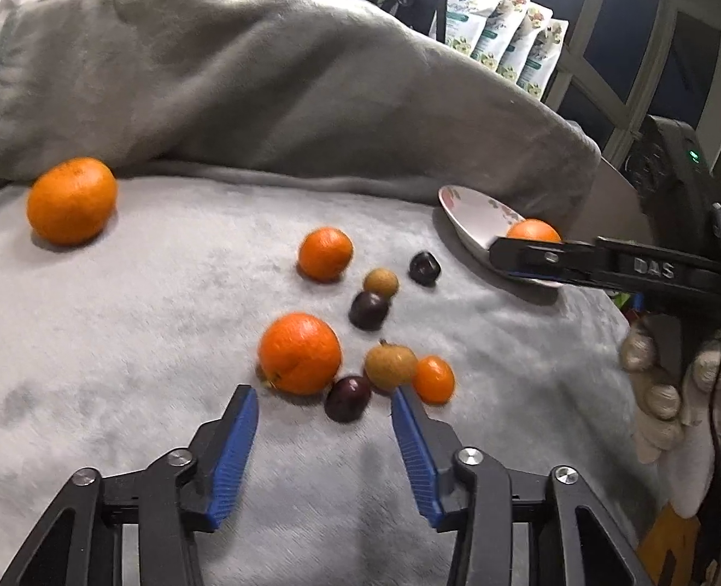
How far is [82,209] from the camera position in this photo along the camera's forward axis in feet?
0.520

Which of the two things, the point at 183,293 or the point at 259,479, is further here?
the point at 183,293

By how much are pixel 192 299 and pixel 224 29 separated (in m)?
0.222

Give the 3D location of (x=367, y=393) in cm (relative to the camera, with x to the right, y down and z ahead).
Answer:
(0.4, 4.9, 15.8)

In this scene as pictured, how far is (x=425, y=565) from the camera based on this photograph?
110 millimetres

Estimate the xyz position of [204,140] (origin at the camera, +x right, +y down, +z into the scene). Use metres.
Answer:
(-0.144, -0.147, 0.271)

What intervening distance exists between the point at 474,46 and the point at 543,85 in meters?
0.182

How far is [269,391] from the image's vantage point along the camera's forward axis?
0.156 metres

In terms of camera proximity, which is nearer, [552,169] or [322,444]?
[322,444]

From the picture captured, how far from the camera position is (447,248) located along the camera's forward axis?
334mm

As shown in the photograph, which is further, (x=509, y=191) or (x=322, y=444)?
(x=509, y=191)

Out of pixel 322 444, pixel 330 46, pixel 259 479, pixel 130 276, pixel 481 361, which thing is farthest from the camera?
pixel 330 46

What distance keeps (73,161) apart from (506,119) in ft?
1.480

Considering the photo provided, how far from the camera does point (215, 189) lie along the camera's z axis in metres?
0.271

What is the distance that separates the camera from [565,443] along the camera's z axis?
7.45 inches

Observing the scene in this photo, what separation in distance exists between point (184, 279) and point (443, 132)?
31.2 cm

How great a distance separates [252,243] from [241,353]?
99 millimetres

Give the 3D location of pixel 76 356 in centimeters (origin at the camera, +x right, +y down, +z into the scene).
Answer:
(-14.3, 3.1, 12.3)

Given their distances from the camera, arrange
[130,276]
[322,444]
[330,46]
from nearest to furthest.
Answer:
[322,444], [130,276], [330,46]

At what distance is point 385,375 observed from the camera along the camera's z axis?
0.558 ft

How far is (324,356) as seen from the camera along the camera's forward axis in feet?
0.482

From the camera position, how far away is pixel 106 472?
0.093 metres

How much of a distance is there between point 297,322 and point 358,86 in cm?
24.9
